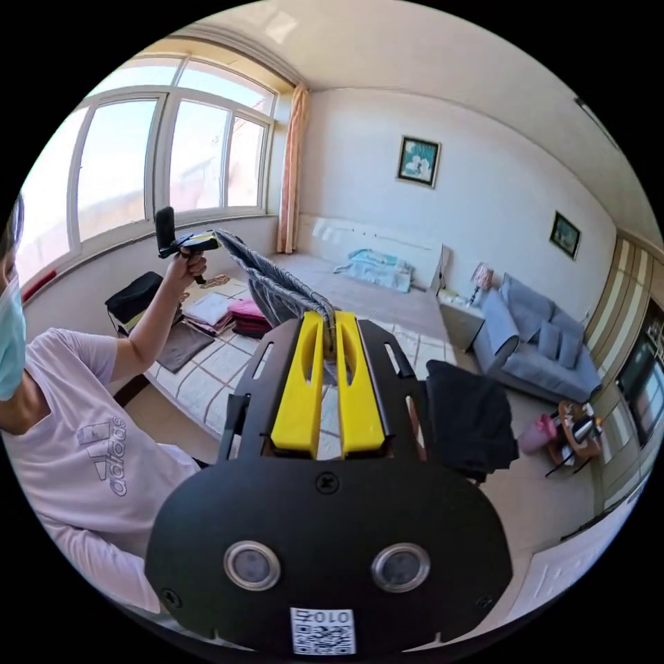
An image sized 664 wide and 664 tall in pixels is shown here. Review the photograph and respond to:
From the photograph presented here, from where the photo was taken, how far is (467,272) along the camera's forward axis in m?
2.361

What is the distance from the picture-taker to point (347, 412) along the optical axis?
6.8 cm

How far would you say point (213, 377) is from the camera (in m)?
0.880

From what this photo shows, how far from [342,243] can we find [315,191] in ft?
3.115

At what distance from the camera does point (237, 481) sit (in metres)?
0.043

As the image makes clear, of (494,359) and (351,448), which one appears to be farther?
(494,359)

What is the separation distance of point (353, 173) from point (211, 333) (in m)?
2.794

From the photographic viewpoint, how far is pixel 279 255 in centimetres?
265.4

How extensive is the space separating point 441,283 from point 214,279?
2.982 metres

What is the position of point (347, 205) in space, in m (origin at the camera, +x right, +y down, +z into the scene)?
(0.211, -1.970, 2.461)

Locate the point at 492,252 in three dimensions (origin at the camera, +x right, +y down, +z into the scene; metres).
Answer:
(2.303, -1.246, 2.055)

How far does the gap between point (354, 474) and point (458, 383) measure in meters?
0.808

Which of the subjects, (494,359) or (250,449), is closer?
(250,449)

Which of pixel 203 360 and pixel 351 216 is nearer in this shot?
pixel 203 360

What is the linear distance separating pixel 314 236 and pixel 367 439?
10.587ft

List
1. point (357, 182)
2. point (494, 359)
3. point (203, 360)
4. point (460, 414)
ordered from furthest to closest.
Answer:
point (357, 182)
point (494, 359)
point (203, 360)
point (460, 414)

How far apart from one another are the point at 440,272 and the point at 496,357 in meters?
1.412

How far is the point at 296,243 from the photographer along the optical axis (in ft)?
9.436

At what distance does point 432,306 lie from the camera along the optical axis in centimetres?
200.0

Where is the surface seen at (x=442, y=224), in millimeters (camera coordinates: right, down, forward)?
(1524, -1593, 2176)

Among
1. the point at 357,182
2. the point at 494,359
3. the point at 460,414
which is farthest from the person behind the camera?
the point at 357,182

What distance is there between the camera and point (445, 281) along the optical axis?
2551mm

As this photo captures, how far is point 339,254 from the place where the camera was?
9.252 feet
